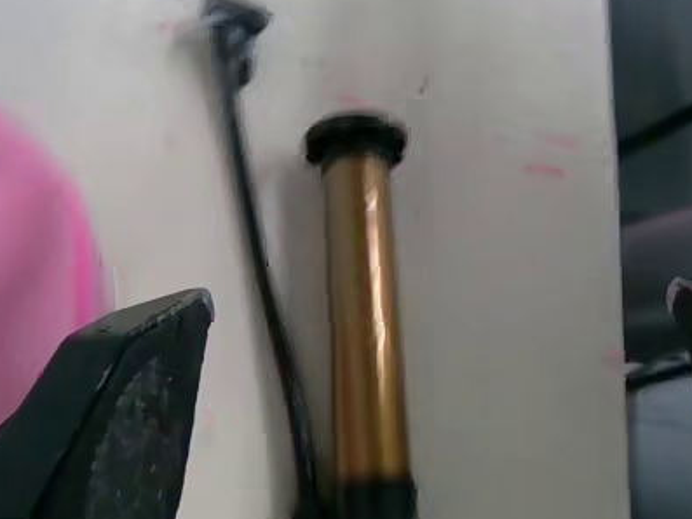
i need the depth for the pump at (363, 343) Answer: Roughly 24.7cm.
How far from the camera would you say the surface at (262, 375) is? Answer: 26.5cm or so.
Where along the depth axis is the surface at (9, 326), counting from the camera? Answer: 19.3cm or so.
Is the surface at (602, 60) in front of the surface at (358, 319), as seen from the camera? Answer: no
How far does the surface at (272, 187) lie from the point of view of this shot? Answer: Roughly 30.1cm from the viewpoint.
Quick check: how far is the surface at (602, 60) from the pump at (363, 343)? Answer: Straight line: 22.2cm.
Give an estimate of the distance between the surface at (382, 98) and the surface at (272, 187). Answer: It comes to 7.4cm.
